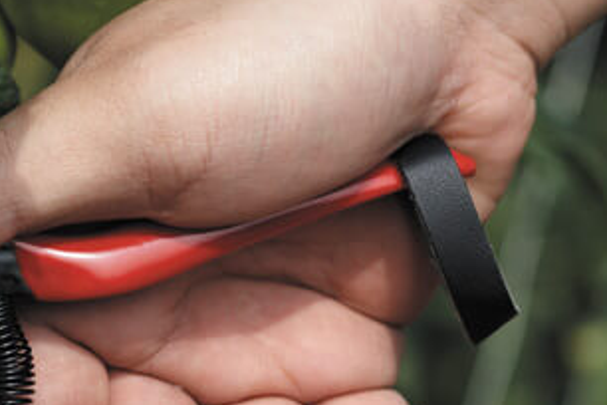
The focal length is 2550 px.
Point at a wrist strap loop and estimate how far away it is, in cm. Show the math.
Pixel: (455, 237)
Opposite edges: (417, 137), (492, 332)
Size in pixels = √((492 - 417)² + (332 - 137)²) = 209 px
True size ≈ 4.6 cm
Depth = focal length × true size / size in pixels = 2550 × 4.6 / 209 = 56.1 cm
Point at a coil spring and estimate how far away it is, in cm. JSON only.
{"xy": [4, 380], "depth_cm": 52.0}
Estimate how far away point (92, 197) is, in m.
0.53
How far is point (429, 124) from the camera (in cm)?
60.3
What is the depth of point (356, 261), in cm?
61.6
